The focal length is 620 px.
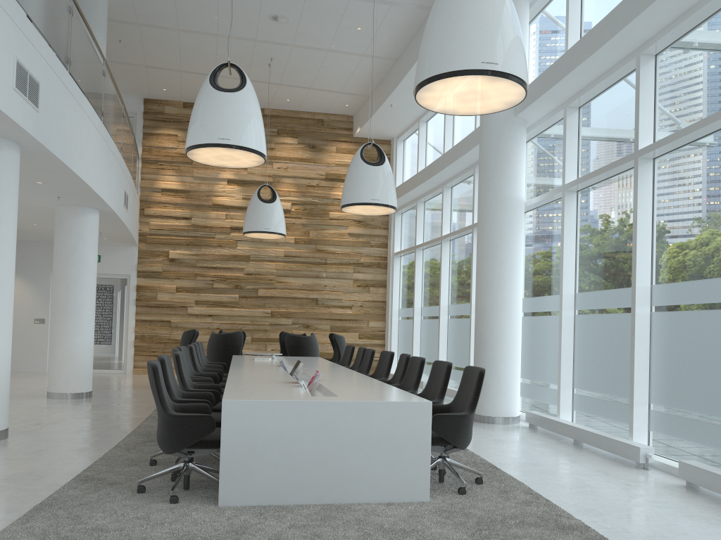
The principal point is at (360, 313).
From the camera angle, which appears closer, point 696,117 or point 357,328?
point 696,117

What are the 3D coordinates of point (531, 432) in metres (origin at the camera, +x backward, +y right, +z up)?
(-8.00, 2.19, -1.53)

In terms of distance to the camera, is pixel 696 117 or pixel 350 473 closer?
pixel 350 473

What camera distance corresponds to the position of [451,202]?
1271cm

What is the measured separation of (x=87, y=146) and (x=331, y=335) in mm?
6303

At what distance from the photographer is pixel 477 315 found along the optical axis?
350 inches

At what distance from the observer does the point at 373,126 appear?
1502 cm

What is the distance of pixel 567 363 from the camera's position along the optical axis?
800cm

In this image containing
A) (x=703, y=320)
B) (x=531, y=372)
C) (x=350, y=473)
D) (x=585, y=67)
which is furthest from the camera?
(x=531, y=372)

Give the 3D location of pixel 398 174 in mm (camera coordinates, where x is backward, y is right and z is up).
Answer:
(-15787, 952, 3524)

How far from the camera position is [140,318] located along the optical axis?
15046 millimetres

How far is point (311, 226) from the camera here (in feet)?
51.6

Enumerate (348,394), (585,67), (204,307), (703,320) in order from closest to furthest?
(348,394) → (703,320) → (585,67) → (204,307)

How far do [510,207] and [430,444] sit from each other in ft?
16.5

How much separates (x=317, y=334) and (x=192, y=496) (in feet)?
36.8

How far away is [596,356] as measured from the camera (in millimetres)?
7477

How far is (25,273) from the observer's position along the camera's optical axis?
48.2 feet

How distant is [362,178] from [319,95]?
6267 millimetres

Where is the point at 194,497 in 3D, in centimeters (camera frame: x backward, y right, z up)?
(-447, -119, -132)

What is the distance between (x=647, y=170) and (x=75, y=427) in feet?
22.9

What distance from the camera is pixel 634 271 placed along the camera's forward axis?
6472 mm

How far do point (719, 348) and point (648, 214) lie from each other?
170 cm

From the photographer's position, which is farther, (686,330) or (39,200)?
(39,200)
